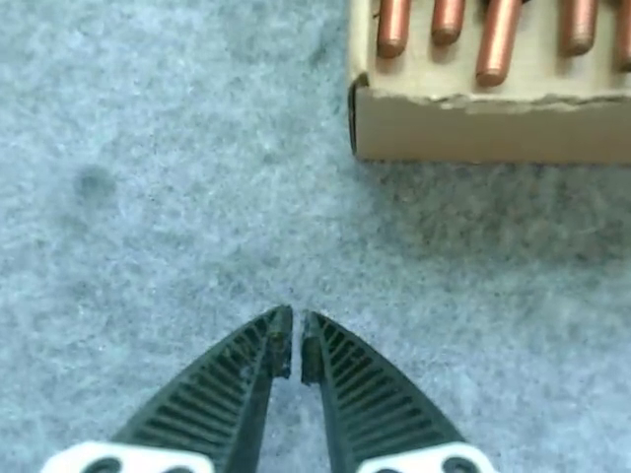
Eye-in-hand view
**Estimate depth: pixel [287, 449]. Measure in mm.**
about 134mm

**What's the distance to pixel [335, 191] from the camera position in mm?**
about 144mm

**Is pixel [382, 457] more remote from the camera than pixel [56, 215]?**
nope

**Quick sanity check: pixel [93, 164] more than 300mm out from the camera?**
nope

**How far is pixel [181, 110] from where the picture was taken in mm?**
about 152mm

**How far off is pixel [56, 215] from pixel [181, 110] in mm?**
about 54mm

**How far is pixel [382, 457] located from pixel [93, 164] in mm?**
about 132mm

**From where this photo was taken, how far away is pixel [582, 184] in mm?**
about 140mm

